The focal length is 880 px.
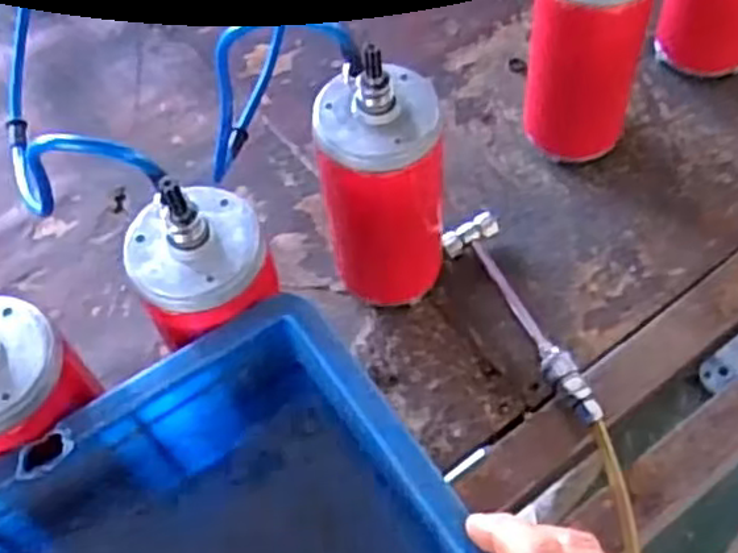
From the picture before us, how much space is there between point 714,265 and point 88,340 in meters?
0.447

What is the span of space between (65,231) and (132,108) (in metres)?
0.126

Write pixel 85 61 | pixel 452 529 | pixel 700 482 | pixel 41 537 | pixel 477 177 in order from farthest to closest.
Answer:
pixel 85 61 > pixel 477 177 > pixel 700 482 > pixel 41 537 > pixel 452 529

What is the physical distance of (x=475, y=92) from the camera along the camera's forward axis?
2.377 feet

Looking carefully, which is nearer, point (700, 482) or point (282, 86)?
point (700, 482)

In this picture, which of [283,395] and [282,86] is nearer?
[283,395]

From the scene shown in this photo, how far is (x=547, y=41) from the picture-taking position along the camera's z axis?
0.589 meters

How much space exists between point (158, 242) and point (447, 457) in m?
0.236

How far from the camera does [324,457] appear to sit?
20.60 inches

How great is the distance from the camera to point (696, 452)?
55.6cm

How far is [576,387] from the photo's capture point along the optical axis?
559 millimetres

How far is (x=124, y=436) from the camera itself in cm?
45.4

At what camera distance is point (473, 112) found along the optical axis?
71.3 centimetres

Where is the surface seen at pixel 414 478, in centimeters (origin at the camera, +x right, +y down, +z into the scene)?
(2.2, 9.7, 41.9)

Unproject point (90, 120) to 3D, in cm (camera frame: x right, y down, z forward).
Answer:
(-23.1, -12.9, 72.8)

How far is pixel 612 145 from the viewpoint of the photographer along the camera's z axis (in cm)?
65.0

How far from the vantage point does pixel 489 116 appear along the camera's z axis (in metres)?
0.711

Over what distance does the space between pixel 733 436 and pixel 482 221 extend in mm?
220

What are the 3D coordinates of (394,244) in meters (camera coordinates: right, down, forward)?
(0.017, -0.021, 0.567)

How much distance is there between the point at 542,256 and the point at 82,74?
0.422 metres

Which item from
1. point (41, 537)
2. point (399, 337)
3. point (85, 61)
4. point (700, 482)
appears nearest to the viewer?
point (41, 537)

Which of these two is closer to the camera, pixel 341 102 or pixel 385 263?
pixel 341 102

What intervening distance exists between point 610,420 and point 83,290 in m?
0.387
